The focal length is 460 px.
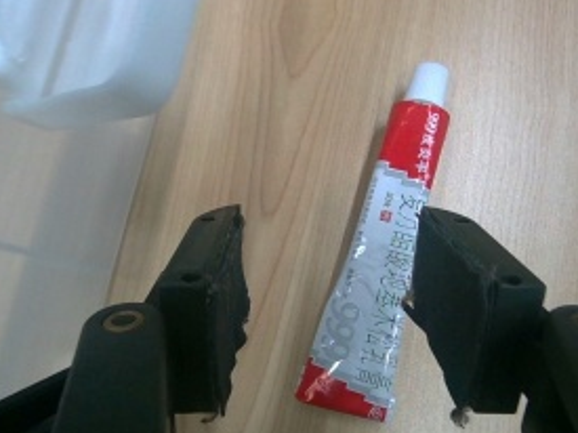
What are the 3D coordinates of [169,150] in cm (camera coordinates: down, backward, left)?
(-2.7, -18.4, 4.8)

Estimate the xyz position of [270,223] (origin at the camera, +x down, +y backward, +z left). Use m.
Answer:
(0.003, -0.175, 0.007)

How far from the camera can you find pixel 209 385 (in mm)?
78

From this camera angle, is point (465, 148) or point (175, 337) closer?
point (175, 337)

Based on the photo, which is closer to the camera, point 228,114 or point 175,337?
point 175,337

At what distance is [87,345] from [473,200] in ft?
0.488

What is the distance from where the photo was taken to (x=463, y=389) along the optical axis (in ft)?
0.263

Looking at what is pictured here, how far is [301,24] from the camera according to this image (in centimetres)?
19.5

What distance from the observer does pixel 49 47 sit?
0.294ft

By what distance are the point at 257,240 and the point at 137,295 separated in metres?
0.050

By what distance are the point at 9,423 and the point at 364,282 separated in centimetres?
11.3

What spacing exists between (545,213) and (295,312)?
0.101 m

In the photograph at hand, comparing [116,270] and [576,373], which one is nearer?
[576,373]

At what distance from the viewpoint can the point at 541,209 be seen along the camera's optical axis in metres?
0.171

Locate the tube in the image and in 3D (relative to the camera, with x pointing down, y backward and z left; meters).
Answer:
[375,278], at (0.021, -0.154, -0.029)

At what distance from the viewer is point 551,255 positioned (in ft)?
0.548

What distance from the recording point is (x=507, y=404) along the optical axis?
7.8cm

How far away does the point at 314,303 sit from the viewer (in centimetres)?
16.8
